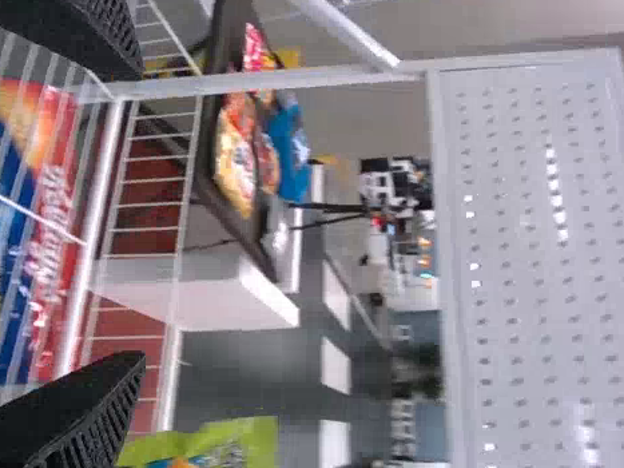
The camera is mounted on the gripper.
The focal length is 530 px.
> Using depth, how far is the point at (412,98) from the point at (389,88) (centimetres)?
Approximately 11.1 centimetres.
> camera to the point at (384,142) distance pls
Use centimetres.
Approximately 249.7 centimetres.
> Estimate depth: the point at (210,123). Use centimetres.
Approximately 127.3 centimetres.
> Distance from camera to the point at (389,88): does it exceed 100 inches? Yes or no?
No.
